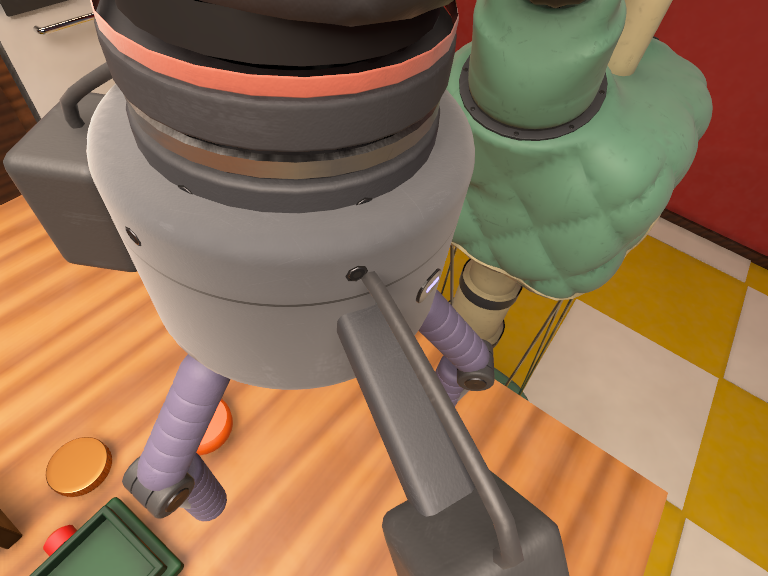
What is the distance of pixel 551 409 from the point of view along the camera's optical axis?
5.346 feet

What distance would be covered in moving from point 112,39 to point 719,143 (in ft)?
8.257

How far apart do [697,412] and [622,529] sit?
144.8 centimetres

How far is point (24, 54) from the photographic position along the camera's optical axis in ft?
5.104

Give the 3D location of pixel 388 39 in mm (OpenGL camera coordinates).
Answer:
(1, 37, -69)

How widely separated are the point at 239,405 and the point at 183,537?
0.486 ft

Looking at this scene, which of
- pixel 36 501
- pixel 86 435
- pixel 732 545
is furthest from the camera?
pixel 732 545

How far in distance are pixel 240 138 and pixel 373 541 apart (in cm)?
51.6

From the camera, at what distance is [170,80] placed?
67mm

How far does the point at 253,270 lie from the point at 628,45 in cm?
62.9

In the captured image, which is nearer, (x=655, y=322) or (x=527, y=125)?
(x=527, y=125)

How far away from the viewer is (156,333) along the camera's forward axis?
0.621 m

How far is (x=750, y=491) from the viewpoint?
152.8cm

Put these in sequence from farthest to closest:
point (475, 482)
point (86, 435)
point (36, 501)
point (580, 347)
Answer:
point (580, 347) > point (86, 435) > point (36, 501) > point (475, 482)

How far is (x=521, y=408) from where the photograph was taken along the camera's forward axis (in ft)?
1.995

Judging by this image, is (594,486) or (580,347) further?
(580,347)

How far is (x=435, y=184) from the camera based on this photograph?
92mm

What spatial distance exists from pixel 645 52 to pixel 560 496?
574 mm

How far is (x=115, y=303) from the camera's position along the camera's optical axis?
642 millimetres

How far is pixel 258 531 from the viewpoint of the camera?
49.1 cm

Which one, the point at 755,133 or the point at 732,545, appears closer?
the point at 732,545

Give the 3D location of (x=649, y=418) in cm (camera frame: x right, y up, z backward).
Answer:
(93.7, -46.0, -164.7)

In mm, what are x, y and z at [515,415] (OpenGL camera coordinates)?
(169, -164, -601)
